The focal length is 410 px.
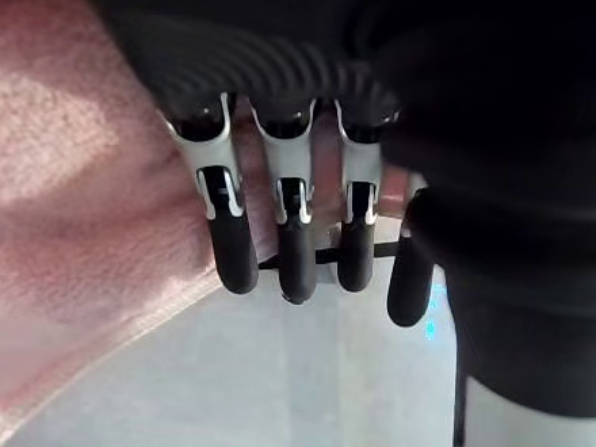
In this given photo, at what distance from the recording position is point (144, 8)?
3.01 inches

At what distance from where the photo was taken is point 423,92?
0.202 feet

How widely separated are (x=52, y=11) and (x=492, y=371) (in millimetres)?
131

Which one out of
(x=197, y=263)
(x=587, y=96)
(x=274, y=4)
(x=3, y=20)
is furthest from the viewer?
(x=197, y=263)

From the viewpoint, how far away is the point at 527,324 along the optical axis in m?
0.057

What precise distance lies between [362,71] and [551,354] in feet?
0.196

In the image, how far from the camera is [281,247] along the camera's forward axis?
0.473 feet

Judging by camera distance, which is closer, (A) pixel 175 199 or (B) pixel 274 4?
(B) pixel 274 4

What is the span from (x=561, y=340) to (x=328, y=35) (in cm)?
6.0

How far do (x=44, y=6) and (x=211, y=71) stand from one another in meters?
0.056

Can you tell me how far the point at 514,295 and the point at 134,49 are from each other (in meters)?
0.083

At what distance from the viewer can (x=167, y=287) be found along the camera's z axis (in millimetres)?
141

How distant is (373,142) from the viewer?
0.118 meters

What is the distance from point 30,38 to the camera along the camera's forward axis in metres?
0.116

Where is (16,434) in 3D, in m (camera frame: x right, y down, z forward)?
(-0.101, 0.077, 0.154)

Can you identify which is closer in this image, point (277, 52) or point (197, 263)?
point (277, 52)

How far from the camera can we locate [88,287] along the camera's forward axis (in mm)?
131

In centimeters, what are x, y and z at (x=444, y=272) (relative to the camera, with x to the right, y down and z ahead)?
(2.5, 0.8, 6.7)

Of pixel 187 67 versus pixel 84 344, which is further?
pixel 84 344

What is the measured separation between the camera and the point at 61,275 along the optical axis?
5.00 inches

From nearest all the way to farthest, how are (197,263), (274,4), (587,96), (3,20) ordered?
1. (587,96)
2. (274,4)
3. (3,20)
4. (197,263)

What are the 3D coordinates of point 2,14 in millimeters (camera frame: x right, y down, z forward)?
(-72, -50, 115)
